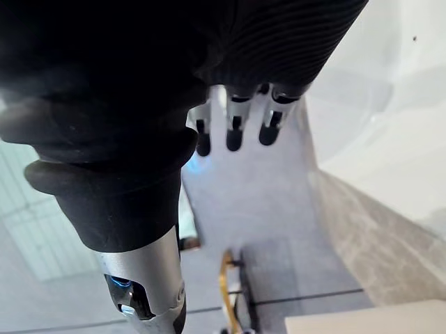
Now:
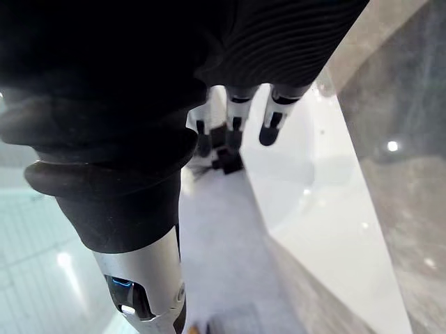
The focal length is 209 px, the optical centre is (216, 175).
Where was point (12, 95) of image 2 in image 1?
on the gripper
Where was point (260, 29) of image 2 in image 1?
on the gripper
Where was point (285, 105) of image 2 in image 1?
on the gripper
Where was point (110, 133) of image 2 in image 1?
on the gripper
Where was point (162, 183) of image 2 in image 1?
on the gripper
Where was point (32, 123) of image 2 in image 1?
on the gripper
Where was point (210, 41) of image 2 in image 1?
on the gripper
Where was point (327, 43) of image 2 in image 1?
on the gripper
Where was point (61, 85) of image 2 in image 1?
on the gripper
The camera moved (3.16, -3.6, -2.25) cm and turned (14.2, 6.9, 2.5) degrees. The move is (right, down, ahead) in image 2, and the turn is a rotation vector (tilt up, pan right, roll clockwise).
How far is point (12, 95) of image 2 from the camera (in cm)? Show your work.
Match in image 1: it moves with the camera, so can't triangulate
Estimated depth ≈ 4.4 cm
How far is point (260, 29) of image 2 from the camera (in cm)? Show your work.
Match in image 1: it moves with the camera, so can't triangulate
Estimated depth ≈ 5.7 cm
